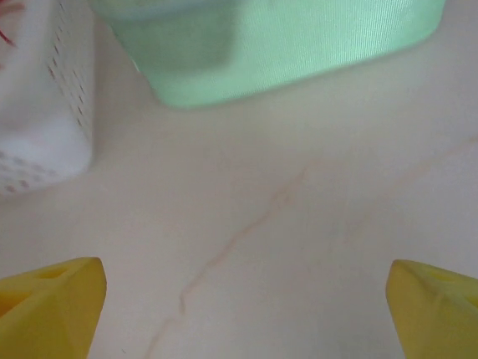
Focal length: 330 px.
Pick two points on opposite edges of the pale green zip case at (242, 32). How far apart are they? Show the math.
Actual span ≈ 20.5 cm
Edge pixels: (114, 32), (432, 32)
Span in the image = 432 - 114 = 318 px
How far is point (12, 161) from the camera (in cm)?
20.2
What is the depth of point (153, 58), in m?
0.202
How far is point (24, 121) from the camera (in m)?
0.182
